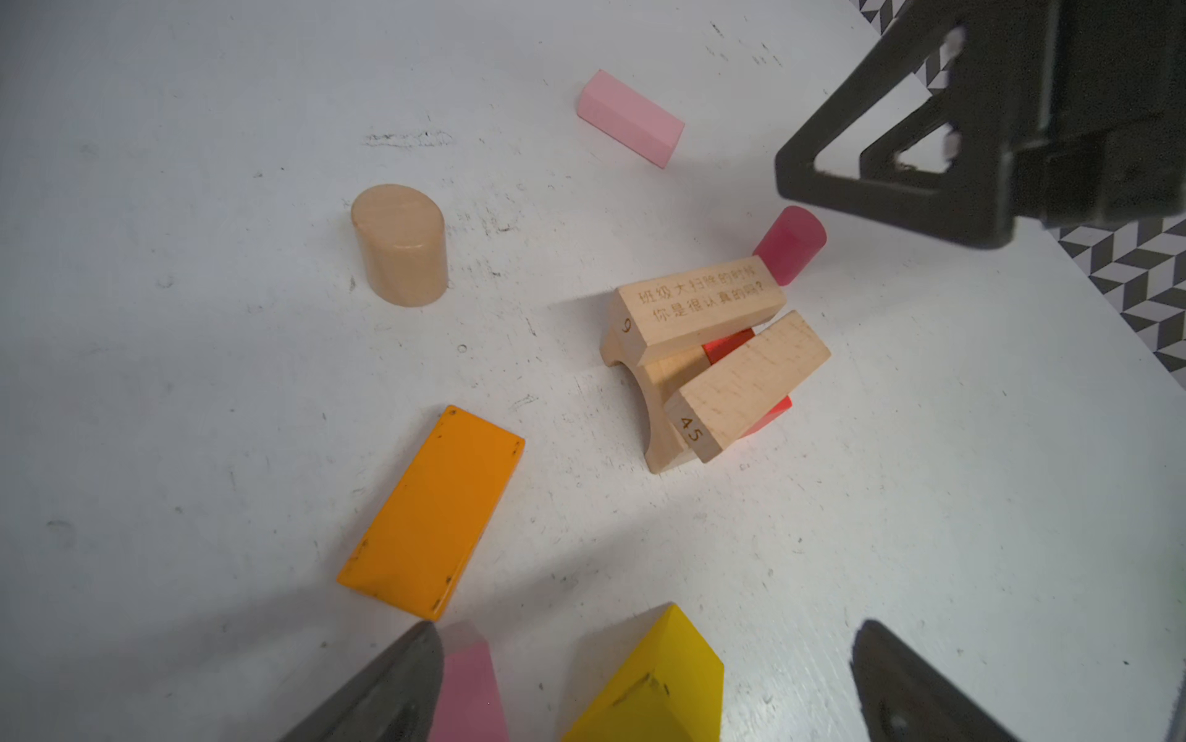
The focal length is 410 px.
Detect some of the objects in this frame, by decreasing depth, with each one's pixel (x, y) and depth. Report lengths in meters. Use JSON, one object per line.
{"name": "pink block", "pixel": [607, 103], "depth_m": 0.253}
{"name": "pink block", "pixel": [796, 236], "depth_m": 0.234}
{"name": "red block", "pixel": [715, 350], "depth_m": 0.175}
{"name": "wooden arch block", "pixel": [666, 449], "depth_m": 0.160}
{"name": "wooden rectangular block", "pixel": [652, 320], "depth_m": 0.152}
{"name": "wooden cylinder", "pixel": [399, 230], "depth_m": 0.145}
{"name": "wooden rectangular block", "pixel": [715, 409], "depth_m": 0.145}
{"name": "orange rectangular block", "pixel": [414, 554], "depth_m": 0.121}
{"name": "yellow triangular block", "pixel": [669, 689], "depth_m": 0.115}
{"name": "pink block", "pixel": [469, 708], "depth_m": 0.109}

